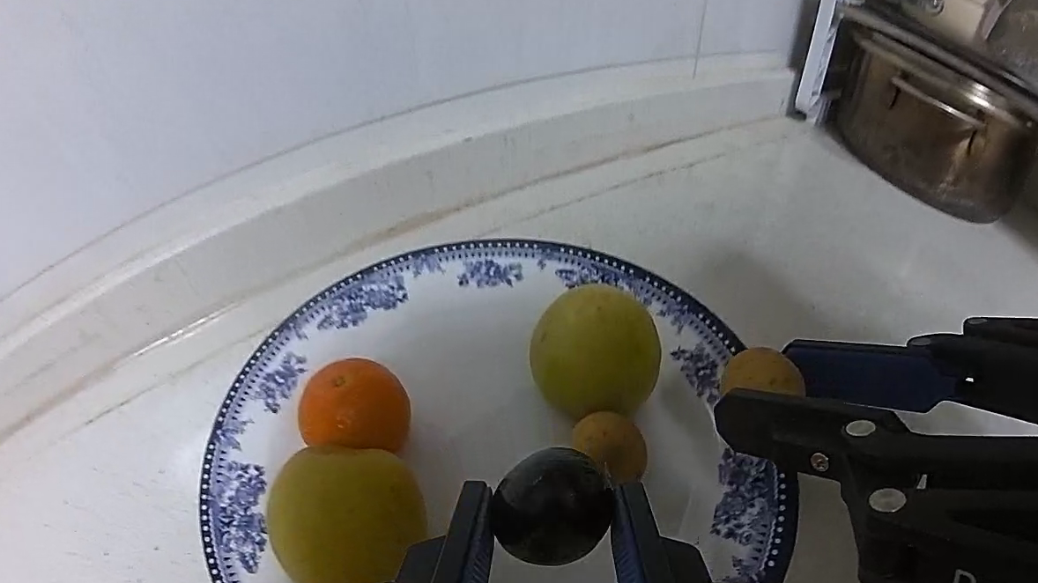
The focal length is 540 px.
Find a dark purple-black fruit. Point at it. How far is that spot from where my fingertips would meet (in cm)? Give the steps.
Where the fingertips would meet: at (549, 499), depth ≈ 13.1 cm
Dark purple-black fruit: at (555, 502), depth ≈ 10.8 cm
Ahead = object depth - fingertip depth = 10.8 - 13.1 = -2.3 cm
Right of the fingertips ≈ 0.1 cm
Down from the fingertips ≈ -0.5 cm
Distance = sqrt(ahead^2 + right^2 + down^2) = sqrt((-2.3)^2 + 0.1^2 + (-0.5)^2) = 2.4 cm
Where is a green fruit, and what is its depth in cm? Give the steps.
Position in the image: (594, 351)
Edges: (530, 355), (660, 346)
Span in pixels = sqrt((660 - 530)^2 + (355 - 346)^2) = 130 px
Physical span ≈ 4.6 cm
Depth = focal length * physical span / span in pixels = 540 * 4.6 / 130 = 19.1 cm
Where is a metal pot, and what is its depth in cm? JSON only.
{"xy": [922, 125], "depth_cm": 30.7}
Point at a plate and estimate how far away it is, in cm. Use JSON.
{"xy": [448, 315], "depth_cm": 23.3}
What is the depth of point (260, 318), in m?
0.238
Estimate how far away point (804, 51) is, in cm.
40.1
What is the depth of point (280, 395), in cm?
19.6
